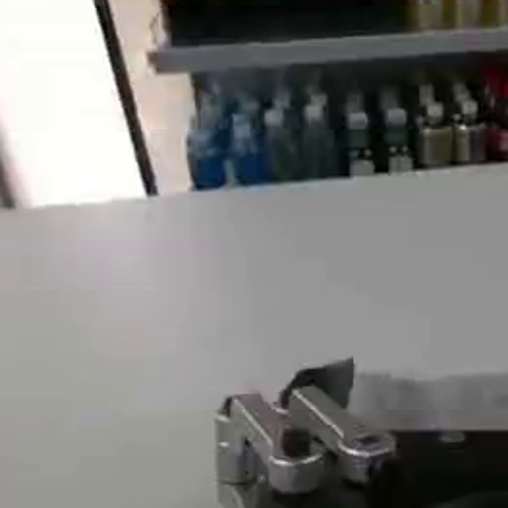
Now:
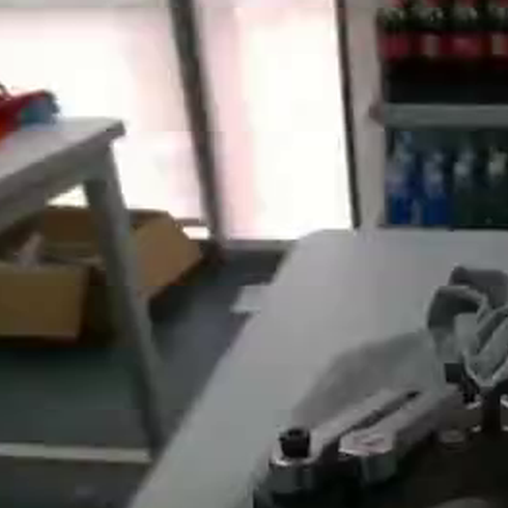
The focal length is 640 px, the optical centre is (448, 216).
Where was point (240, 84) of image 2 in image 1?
[11, 39]
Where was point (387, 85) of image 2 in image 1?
[167, 24]
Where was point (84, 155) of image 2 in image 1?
out of view
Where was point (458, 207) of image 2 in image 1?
[277, 160]
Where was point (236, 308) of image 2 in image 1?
hidden
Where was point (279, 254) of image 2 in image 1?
hidden
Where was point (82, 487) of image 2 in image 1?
out of view
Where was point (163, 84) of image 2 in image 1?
out of view
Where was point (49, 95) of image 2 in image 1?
out of view
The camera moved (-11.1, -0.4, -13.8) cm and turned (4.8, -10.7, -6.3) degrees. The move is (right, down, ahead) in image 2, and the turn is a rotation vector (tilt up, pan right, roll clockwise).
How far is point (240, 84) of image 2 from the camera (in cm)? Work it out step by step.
Same point in image 1: (11, 39)
Lens distortion: too large to triangulate
Estimated depth ~ 201.6 cm
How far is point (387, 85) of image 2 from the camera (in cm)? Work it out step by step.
Same point in image 1: (167, 24)
Lens distortion: small
With the camera's turn undone = (167, 24) rotated by (-4.8, 10.7, 6.3) degrees = (322, 69)
Parallax in x = 322 - 387 = -65 px
Pixels from centre = 322 - 448 = -126 px
Depth = (focal length * move right - pixels from centre * move ahead) / parallax = (640 * (-11.1) - (-126) * (-13.8)) / (-65) = (-7104 - 1738.8) / (-65) = -8842.8 / (-65) = 136.0 cm
